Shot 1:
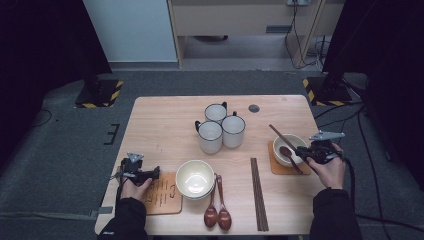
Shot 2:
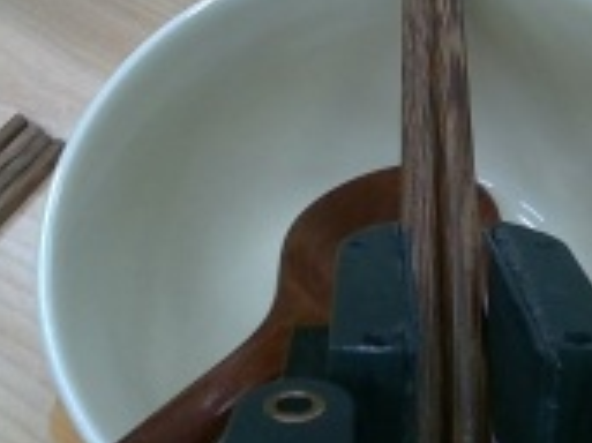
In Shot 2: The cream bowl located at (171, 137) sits 0.153 m from the camera.
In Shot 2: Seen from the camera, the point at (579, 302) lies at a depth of 0.078 m.
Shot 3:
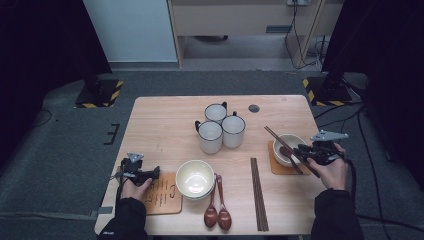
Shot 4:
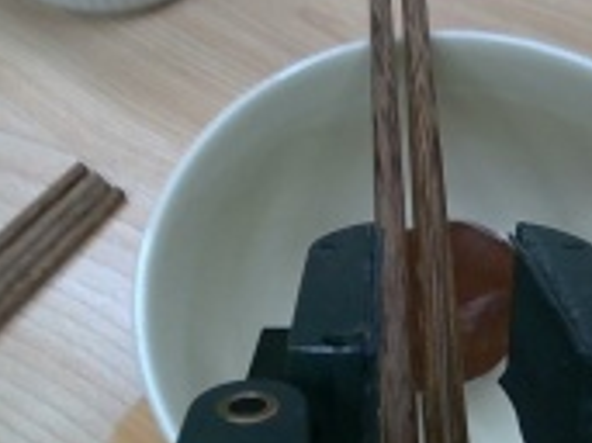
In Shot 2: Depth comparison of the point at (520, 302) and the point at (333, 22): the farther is the point at (333, 22).
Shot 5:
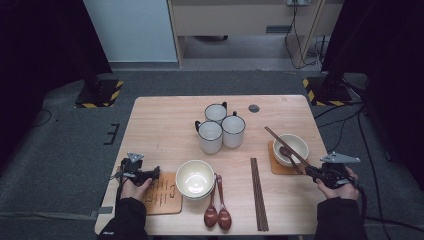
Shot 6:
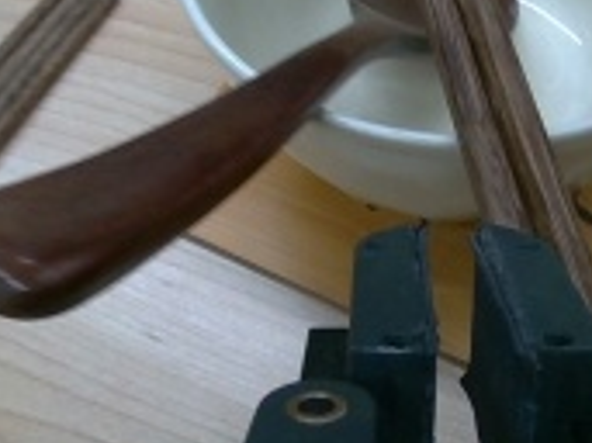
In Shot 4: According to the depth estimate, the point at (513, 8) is 0.270 m from the camera.
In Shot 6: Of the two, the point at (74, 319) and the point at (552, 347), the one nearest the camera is the point at (552, 347).
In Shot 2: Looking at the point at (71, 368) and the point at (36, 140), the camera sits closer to the point at (71, 368).
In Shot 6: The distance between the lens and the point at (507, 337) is 0.078 m.
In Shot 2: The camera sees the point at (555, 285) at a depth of 0.082 m.
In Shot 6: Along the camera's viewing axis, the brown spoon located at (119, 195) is 0.091 m out.
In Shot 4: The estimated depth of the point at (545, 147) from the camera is 0.177 m.
